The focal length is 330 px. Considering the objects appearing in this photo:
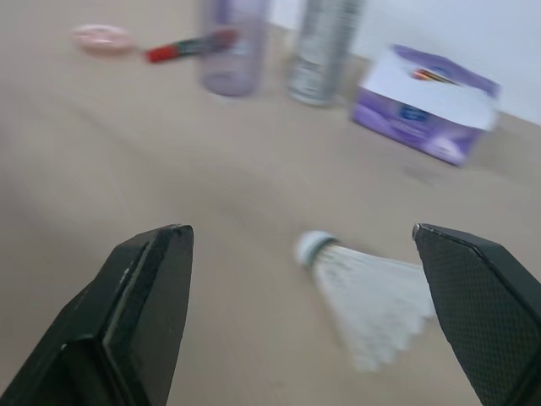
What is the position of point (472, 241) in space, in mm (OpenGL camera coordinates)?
(48, -9, -78)

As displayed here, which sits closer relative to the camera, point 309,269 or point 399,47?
point 309,269

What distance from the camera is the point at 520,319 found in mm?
60

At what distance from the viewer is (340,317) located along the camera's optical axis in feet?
0.592

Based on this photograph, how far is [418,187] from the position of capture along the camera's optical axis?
0.990 feet

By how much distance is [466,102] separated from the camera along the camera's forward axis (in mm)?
311

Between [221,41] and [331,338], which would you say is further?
[221,41]

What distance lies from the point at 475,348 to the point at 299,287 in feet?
0.419

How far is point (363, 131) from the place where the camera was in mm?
358

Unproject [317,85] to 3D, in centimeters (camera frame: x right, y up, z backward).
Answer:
(5.0, 13.0, -36.0)

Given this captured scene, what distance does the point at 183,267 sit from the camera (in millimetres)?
88

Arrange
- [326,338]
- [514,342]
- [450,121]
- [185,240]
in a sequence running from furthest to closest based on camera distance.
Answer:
[450,121] > [326,338] > [185,240] > [514,342]

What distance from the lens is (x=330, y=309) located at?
186mm

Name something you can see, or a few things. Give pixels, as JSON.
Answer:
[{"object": "shuttlecock", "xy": [363, 295]}]

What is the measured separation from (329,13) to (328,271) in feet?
0.820

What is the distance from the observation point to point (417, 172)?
1.045 feet

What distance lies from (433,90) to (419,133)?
0.043 m
